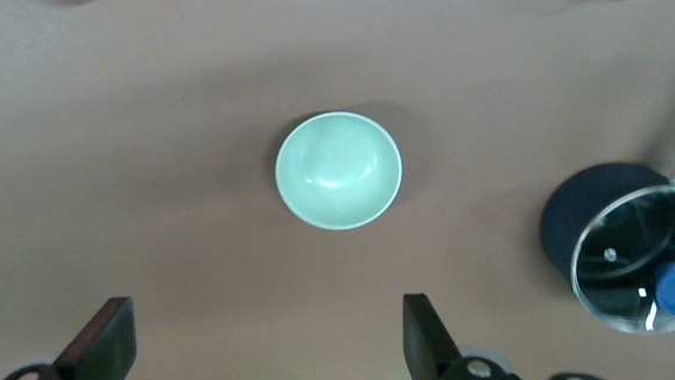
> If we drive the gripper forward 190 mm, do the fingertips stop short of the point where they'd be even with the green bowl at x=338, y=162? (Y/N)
Y
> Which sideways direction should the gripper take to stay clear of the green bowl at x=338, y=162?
left
